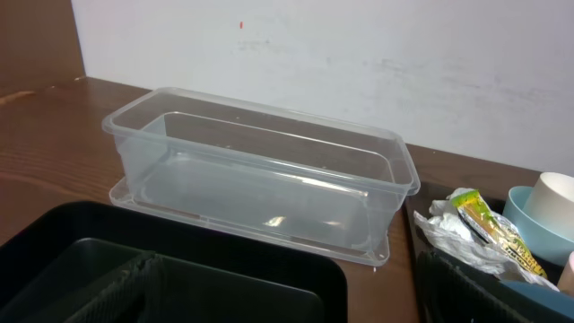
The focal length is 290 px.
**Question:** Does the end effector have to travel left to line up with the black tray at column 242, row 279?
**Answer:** Yep.

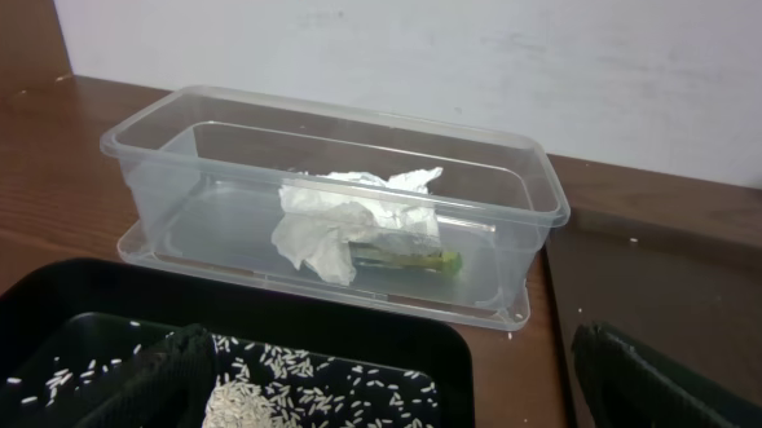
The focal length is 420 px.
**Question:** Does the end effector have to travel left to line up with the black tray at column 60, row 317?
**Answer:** Yep.

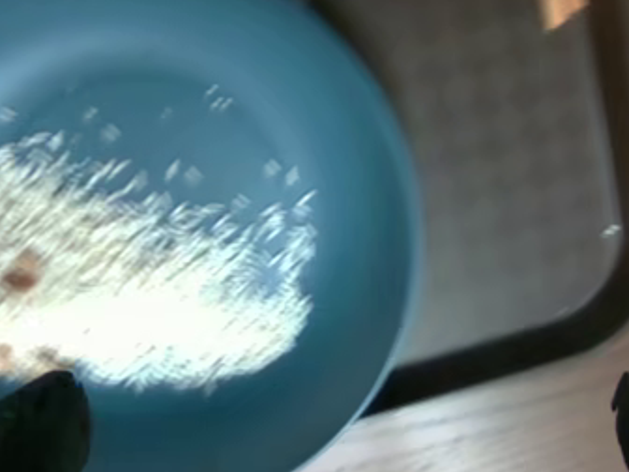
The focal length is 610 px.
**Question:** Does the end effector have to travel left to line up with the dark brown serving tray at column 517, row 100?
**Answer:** Nope.

